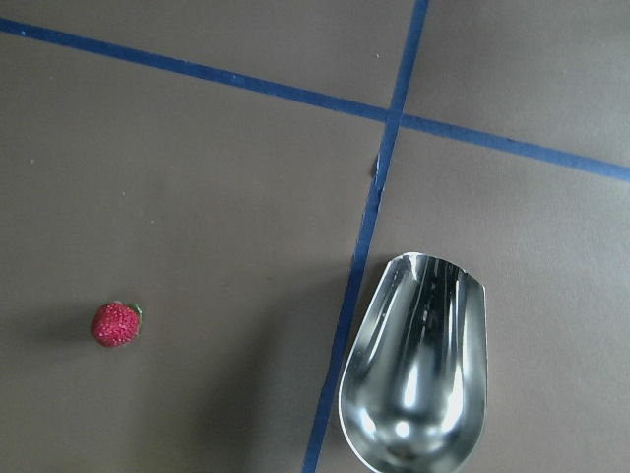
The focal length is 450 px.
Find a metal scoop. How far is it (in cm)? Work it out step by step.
Pixel: (411, 391)
Endpoints: (346, 363), (486, 363)
Span in pixels = 486 − 346 = 140 px
Real span ≈ 9.9 cm
Depth = focal length × real span / span in pixels = 450 × 9.9 / 140 = 31.8 cm
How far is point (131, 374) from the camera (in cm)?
33.9
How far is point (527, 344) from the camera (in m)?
0.336
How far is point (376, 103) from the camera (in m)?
0.338
